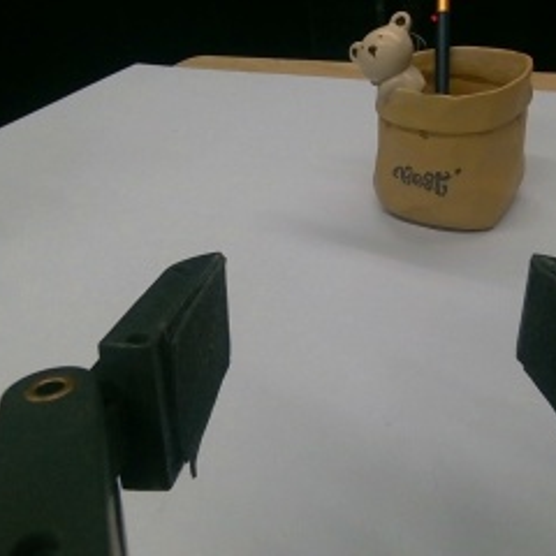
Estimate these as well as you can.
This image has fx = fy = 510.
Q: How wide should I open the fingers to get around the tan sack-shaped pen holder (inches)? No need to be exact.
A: approx. 3in
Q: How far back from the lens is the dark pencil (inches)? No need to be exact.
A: approx. 10in
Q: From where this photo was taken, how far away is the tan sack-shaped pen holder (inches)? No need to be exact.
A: approx. 10in
